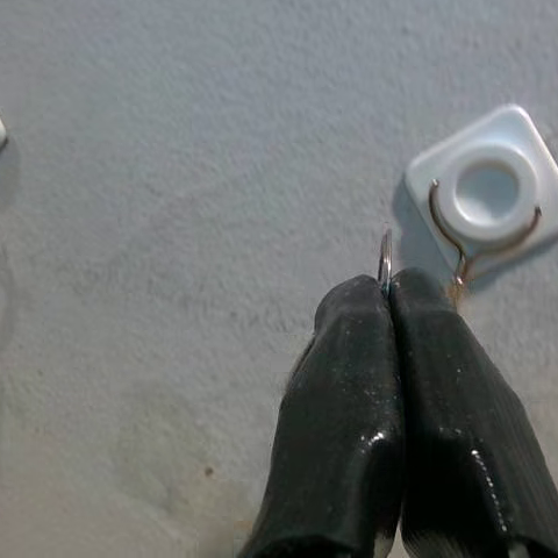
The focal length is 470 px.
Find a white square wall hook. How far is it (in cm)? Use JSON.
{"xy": [496, 171], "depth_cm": 14.0}
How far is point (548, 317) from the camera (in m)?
0.14
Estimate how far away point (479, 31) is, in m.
0.15
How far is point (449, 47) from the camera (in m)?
0.15
